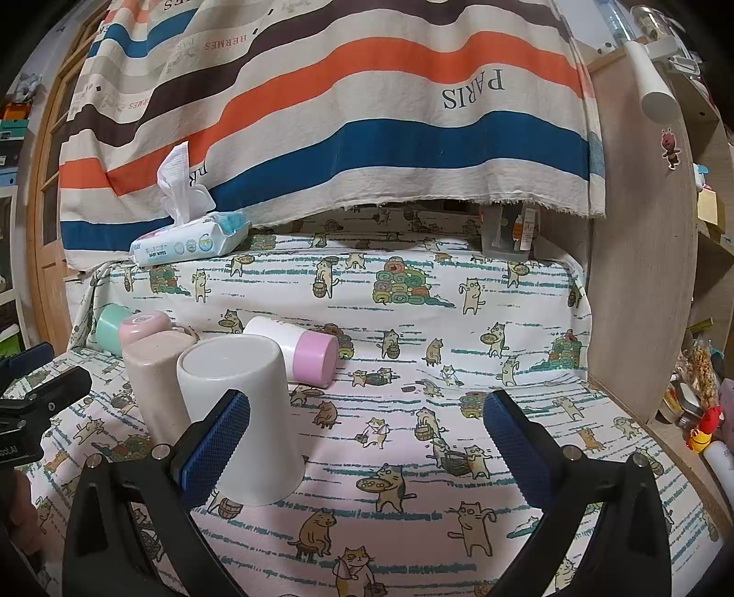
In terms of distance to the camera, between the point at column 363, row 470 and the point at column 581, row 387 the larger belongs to the point at column 581, row 387.
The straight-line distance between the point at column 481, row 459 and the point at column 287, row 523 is 6.8 inches.
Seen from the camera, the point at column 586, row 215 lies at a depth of 11.5 inches.
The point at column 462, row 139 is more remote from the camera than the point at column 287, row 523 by 7.3 inches.
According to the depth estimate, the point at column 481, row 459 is 8.5 inches from the camera.
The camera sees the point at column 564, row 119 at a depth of 9.6 inches.
